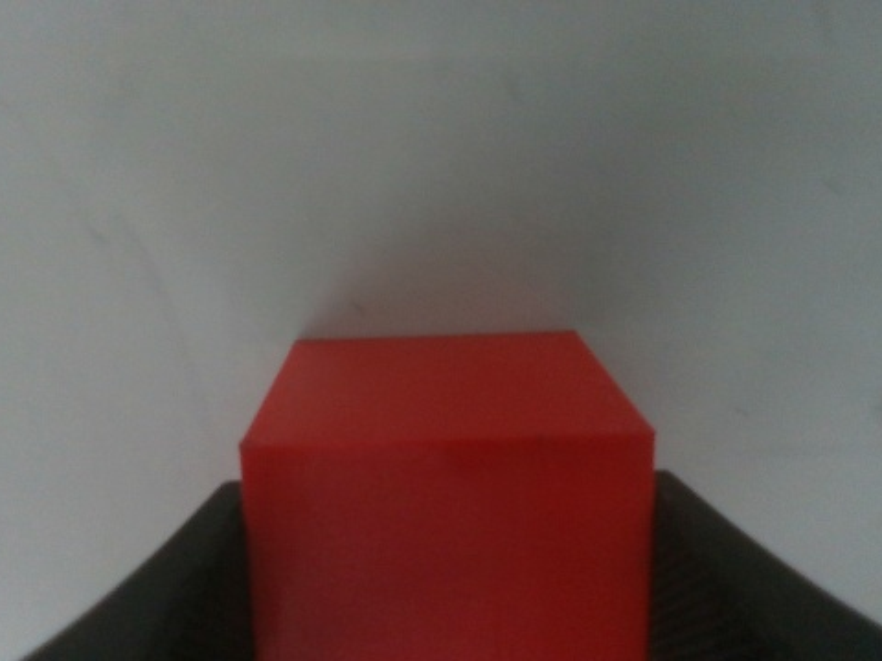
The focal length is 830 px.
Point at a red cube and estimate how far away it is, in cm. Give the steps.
Pixel: (449, 483)
Opposite edges: (243, 496), (651, 496)
Apparent size = 651 − 243 = 408 px
True size ≈ 5.2 cm
Distance = focal length × true size / apparent size = 830 × 5.2 / 408 = 10.6 cm
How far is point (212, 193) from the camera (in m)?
0.143
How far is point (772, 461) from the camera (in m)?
0.160
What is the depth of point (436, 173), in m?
0.143
